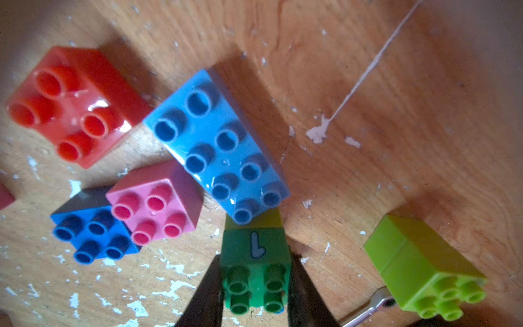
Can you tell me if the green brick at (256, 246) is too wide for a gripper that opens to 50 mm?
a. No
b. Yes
a
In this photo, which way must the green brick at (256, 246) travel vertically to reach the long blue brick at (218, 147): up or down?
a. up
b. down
a
